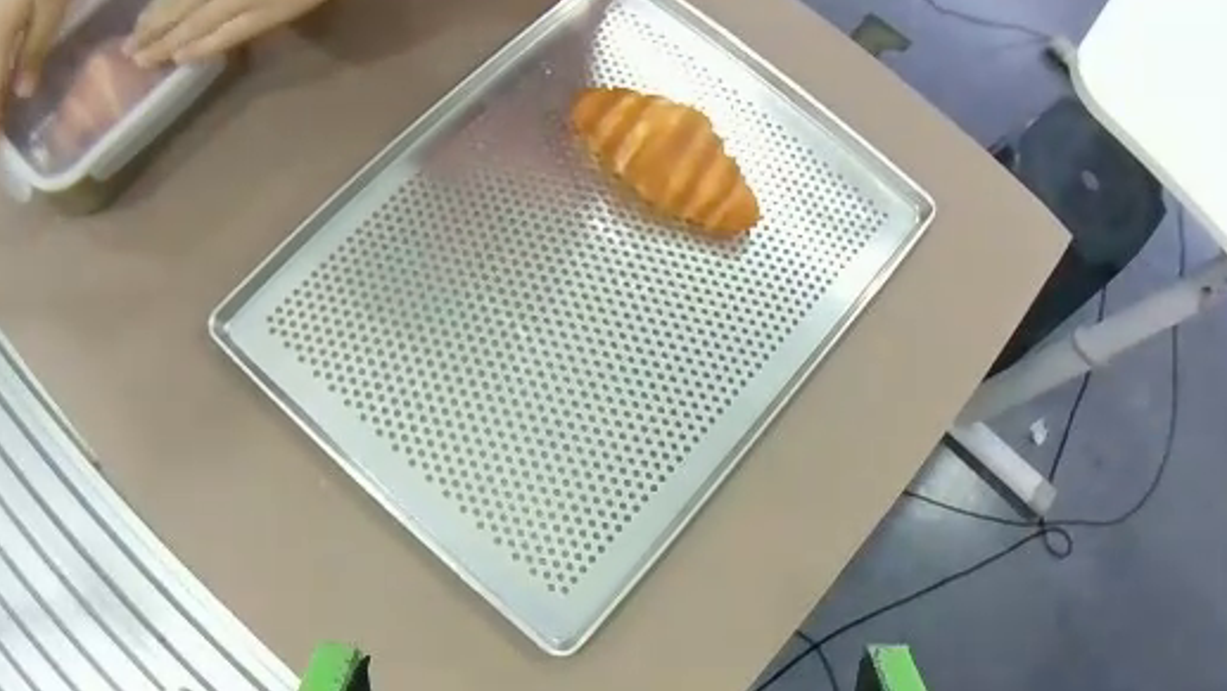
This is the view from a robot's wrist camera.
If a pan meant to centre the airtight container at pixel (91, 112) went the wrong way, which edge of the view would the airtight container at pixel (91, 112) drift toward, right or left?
Left
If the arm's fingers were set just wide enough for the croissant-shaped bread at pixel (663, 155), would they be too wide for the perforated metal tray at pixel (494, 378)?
No
